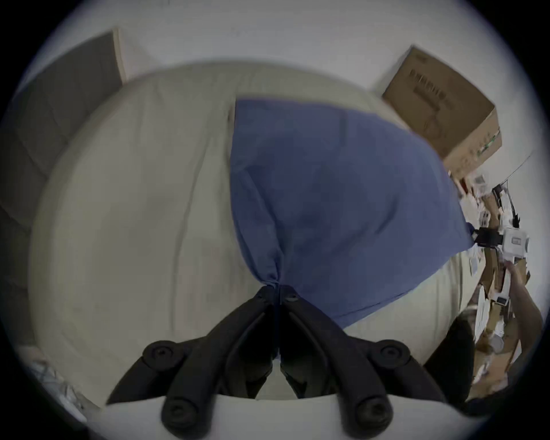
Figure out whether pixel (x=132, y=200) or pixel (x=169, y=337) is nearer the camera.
Pixel (x=169, y=337)
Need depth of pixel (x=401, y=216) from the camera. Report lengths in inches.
9.4 inches
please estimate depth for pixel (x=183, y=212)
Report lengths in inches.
7.0 inches
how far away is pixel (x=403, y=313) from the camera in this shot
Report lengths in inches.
7.1 inches
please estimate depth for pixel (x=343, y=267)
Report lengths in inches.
7.5 inches
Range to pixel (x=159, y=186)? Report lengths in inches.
7.3 inches
